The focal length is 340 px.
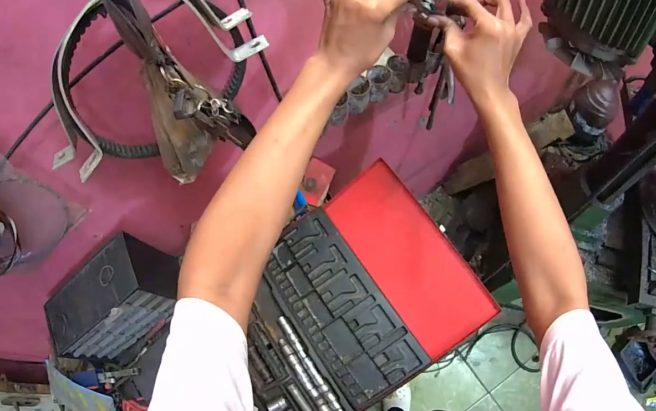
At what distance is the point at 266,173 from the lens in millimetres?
312

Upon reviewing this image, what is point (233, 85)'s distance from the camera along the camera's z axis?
474 mm

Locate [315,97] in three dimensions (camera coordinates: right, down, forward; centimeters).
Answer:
(-1.4, -10.5, 32.6)

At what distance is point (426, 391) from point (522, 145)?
1.211 metres

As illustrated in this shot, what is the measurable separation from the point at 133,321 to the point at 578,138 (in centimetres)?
204.0

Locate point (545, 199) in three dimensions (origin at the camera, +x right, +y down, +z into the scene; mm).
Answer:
(224, -8, 304)

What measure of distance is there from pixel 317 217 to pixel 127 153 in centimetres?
38.6

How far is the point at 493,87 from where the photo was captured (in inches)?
12.86

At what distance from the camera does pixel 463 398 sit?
1143 mm

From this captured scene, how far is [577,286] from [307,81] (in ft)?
1.155

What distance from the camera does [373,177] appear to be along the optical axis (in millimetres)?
686

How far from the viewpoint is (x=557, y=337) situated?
0.253 meters

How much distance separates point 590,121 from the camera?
1296 mm

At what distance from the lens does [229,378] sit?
0.764 feet

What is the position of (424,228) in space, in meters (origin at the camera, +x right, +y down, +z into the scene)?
(0.181, 0.043, 0.625)

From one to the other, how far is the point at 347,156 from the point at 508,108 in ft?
1.871

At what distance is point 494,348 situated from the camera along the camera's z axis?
118.1 cm
